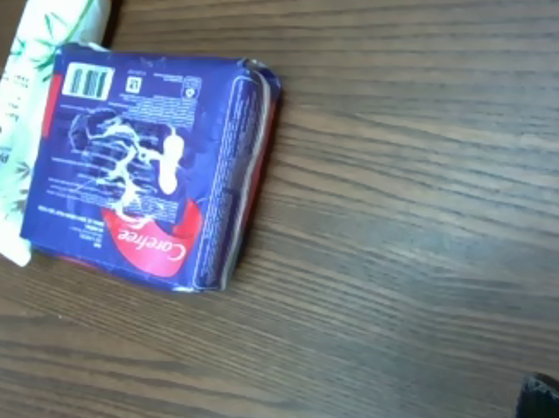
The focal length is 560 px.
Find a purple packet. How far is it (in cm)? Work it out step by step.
Location: (155, 117)
Edge pixels: (127, 277), (171, 58)
Size in the image = √((171 − 127)² + (277 − 58)²) = 223 px
Physical size ≈ 11.7 cm
Distance = focal length × physical size ÷ size in the image = 560 × 11.7 ÷ 223 = 29.4 cm
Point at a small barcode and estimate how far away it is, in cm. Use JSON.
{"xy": [86, 83], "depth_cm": 30.9}
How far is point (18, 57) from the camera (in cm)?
34.0
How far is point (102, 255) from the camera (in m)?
0.300
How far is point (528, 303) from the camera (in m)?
0.268
